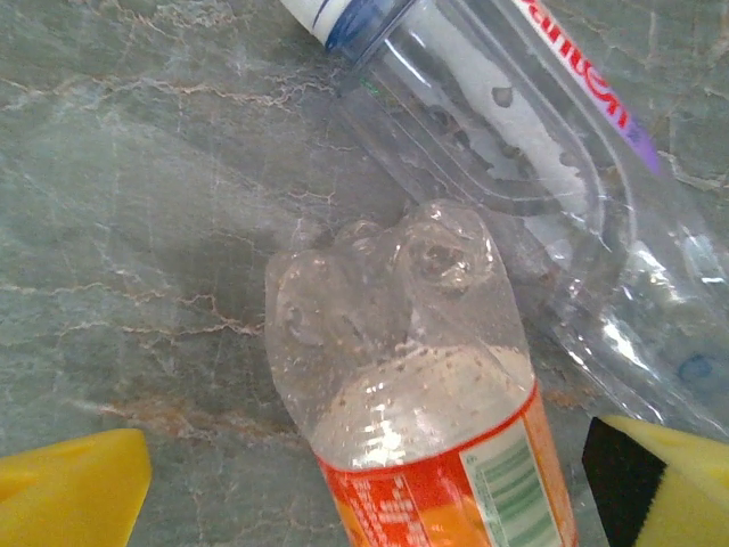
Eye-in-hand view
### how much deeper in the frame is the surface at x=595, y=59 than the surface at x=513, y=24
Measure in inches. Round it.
3 in.

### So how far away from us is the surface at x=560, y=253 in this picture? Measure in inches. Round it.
4 in.

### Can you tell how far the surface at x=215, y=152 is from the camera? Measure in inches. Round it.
5 in.

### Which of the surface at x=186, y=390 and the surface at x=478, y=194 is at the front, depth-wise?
The surface at x=478, y=194.

